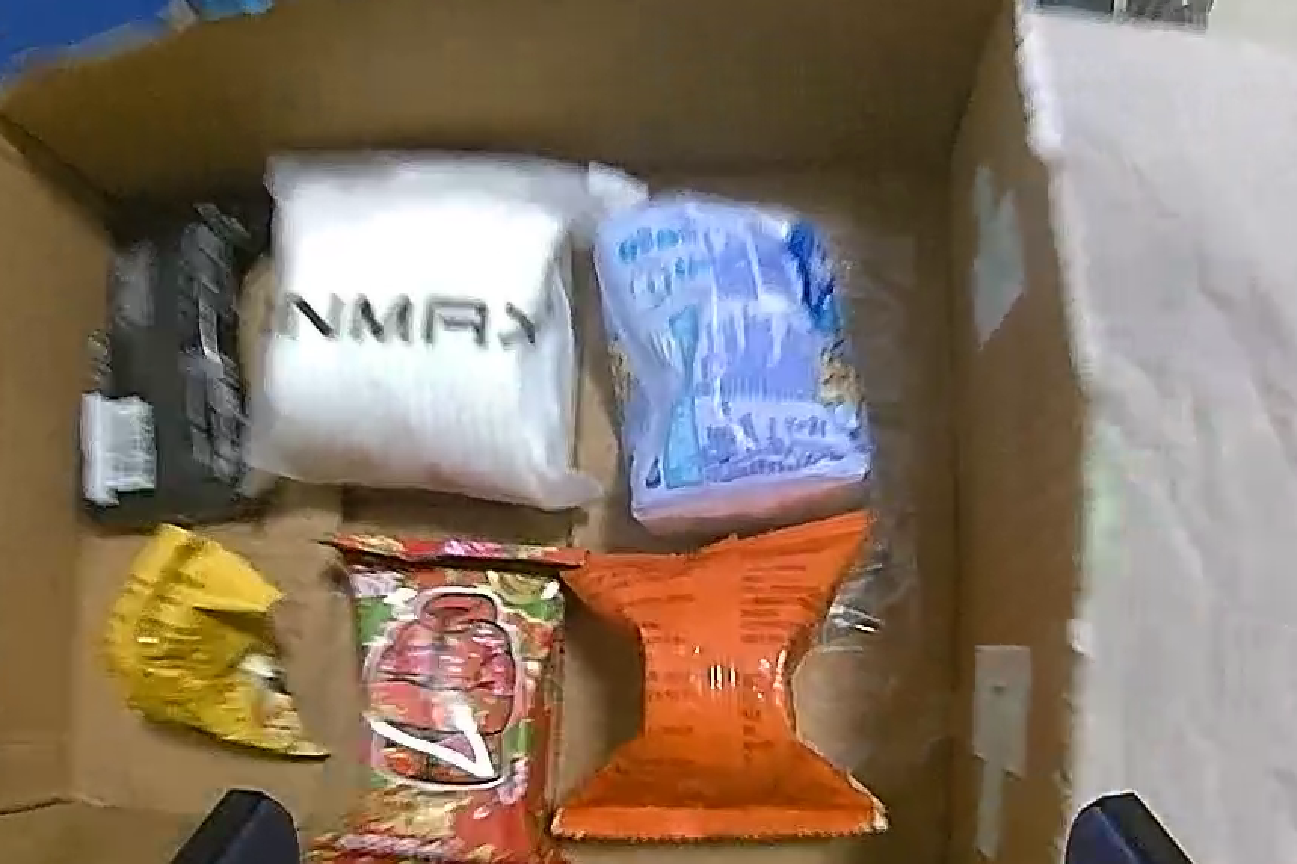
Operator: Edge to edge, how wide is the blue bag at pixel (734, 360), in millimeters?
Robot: 67 millimeters.
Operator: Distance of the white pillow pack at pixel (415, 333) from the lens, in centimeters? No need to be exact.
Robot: 24 centimeters.
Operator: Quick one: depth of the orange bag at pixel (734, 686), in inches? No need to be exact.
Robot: 9 inches.
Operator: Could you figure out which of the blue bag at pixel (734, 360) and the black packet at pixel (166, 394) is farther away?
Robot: The black packet.
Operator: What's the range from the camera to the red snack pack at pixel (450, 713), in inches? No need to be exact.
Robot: 10 inches.
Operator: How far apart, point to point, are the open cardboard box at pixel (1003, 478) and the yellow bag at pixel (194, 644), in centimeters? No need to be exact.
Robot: 23 centimeters.
